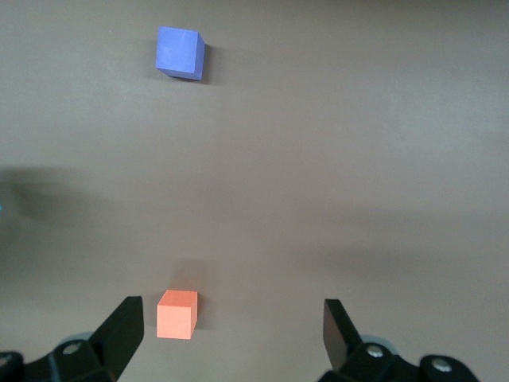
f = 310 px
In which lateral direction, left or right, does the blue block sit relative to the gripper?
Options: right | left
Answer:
left
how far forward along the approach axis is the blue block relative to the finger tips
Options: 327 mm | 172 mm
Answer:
327 mm
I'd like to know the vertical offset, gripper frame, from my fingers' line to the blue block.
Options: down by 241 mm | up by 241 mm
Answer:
up by 241 mm
